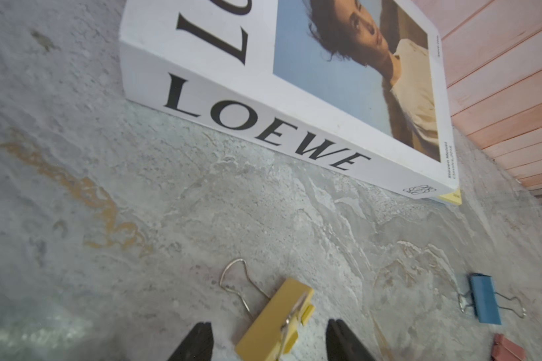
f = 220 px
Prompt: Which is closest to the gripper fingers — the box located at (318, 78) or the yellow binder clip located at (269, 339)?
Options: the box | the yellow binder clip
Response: the yellow binder clip

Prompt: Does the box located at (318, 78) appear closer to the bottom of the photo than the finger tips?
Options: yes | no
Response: no

